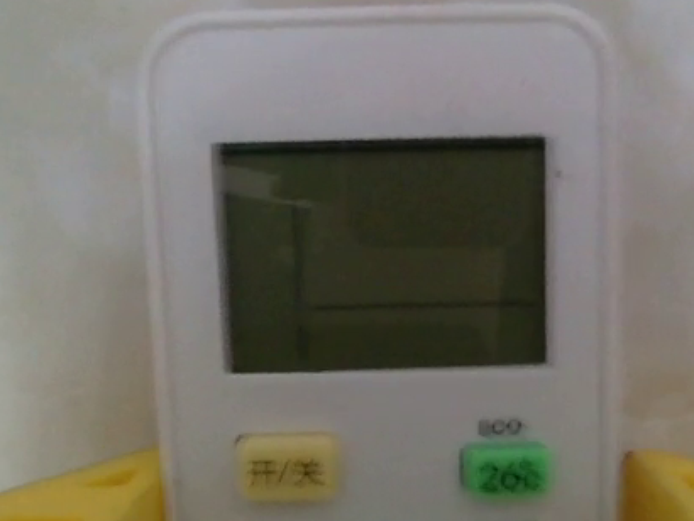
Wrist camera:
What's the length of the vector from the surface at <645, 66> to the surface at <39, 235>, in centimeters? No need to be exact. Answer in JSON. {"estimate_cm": 9}
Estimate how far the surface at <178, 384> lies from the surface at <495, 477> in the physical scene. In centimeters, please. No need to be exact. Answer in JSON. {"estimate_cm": 4}
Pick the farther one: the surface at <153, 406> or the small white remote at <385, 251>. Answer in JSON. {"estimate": "surface at <153, 406>"}
